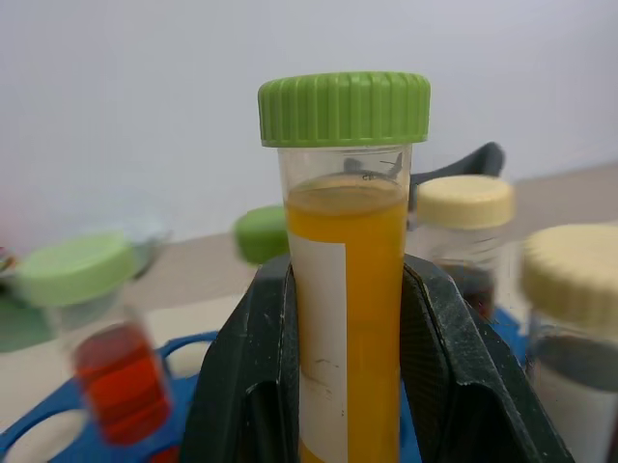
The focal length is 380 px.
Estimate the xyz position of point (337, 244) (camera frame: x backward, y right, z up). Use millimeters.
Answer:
(-73, 5, -2)

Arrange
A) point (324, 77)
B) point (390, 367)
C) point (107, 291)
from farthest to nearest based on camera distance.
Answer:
point (107, 291) > point (390, 367) > point (324, 77)

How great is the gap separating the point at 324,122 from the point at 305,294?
0.04m

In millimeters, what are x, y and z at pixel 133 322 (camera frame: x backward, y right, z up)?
(-142, -65, -33)

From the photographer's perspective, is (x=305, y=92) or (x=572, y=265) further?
(x=572, y=265)

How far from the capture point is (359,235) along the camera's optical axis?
0.07m

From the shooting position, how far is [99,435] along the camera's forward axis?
147 mm

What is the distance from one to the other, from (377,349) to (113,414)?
0.12m

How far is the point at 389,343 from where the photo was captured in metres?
0.08

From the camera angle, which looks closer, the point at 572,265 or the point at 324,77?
the point at 324,77

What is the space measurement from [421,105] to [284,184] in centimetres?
3.0

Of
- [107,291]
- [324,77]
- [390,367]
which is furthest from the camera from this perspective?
[107,291]

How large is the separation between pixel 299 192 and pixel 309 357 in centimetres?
3.7

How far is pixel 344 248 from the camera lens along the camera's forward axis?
7.3 centimetres

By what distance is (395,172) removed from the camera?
7.2 centimetres

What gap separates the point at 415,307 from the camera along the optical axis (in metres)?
0.07

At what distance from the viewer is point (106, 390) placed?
0.14m

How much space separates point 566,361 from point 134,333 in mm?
138

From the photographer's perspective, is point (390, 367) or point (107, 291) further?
point (107, 291)

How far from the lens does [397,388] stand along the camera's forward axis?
8.8cm

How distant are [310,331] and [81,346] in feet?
0.33

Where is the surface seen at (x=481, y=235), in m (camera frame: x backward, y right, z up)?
(-0.144, 0.064, -0.001)

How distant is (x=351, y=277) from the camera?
0.244 ft
